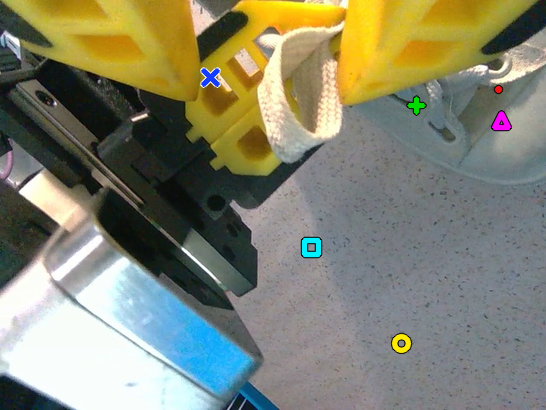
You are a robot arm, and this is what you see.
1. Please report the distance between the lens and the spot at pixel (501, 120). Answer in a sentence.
The camera's distance to the spot at pixel (501, 120) comes out to 168 mm.
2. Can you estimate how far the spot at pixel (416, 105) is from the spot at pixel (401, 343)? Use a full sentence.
The distance from the spot at pixel (401, 343) to the spot at pixel (416, 105) is 277 mm.
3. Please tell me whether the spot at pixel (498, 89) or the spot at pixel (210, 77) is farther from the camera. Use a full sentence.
Of the spot at pixel (498, 89) and the spot at pixel (210, 77), the more distant from the viewpoint is the spot at pixel (498, 89).
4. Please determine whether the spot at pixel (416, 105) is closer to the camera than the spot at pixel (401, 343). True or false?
True
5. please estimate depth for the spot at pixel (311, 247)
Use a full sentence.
From the lens, the spot at pixel (311, 247) is about 348 mm away.
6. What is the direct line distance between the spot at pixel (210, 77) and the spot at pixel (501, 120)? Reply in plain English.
Straight-line distance, the spot at pixel (210, 77) to the spot at pixel (501, 120): 151 mm.
